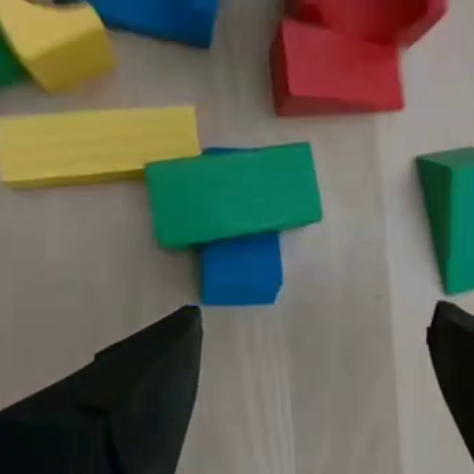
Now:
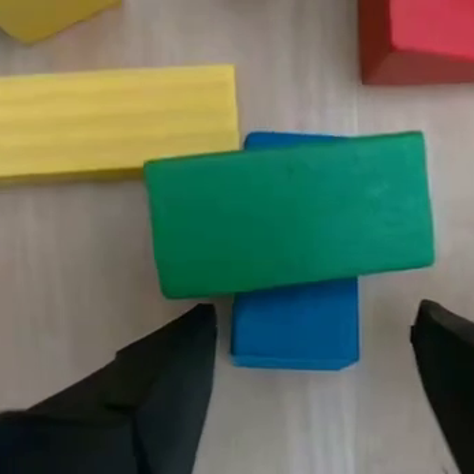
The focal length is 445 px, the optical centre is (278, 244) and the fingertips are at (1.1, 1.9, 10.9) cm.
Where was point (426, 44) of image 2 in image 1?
[312, 92]
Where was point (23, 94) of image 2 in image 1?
[58, 125]
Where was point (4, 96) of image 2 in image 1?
[44, 126]
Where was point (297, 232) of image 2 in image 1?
[238, 203]
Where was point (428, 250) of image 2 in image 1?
[317, 212]
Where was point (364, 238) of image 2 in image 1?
[278, 205]
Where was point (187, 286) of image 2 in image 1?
[175, 238]
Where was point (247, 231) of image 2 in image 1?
[209, 203]
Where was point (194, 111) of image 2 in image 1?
[170, 134]
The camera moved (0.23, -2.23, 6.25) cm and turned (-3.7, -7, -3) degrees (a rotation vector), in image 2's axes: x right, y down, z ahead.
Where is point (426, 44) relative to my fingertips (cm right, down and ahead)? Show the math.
Same point in image 1: (312, 92)
Lens distortion: small
Without the rotation = (312, 92) rotated by (3.7, 7, 3) degrees = (378, 60)
Disparity in x = 378 - 426 = -48 px
Pixels from centre = 378 - 278 = 100 px
Depth = (focal length · move right - pixels from centre · move ahead) / disparity = (445 · 0.23 - 100 · 6.25) / (-48) = (102.35 - 625) / (-48) = -522.65 / (-48) = 10.9 cm
Right of the camera = (x - centre x) · depth / focal length = (426 - 278) · 10.9 / 445 = 3.6 cm
Down from the camera = (y - centre y) · depth / focal length = (44 - 244) · 10.9 / 445 = -4.9 cm
Offset = (right, down, depth) - fingertips = (3.6, -4.9, 10.9) - (1.1, 1.9, 10.9) = (2.5, -6.8, 0.0) cm
Between the fingers? no
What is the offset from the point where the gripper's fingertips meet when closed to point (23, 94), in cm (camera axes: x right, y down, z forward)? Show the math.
Same point in image 1: (58, 125)
Lens distortion: small
Without the rotation = (58, 125) rotated by (3.7, 7, 3) degrees = (125, 91)
Disparity in x = 125 - 23 = 102 px
Pixels from centre = 125 - 278 = -153 px
Depth = (focal length · move right - pixels from centre · move ahead) / disparity = (445 · 0.23 - (-153) · 6.25) / 102 = (102.35 - (-956.25)) / 102 = 1058.6 / 102 = 10.4 cm
Right of the camera = (x - centre x) · depth / focal length = (23 - 278) · 10.4 / 445 = -6.0 cm
Down from the camera = (y - centre y) · depth / focal length = (94 - 244) · 10.4 / 445 = -3.5 cm
Offset = (right, down, depth) - fingertips = (-6.0, -3.5, 10.4) - (1.1, 1.9, 10.9) = (-7.1, -5.4, -0.5) cm
Between the fingers? no
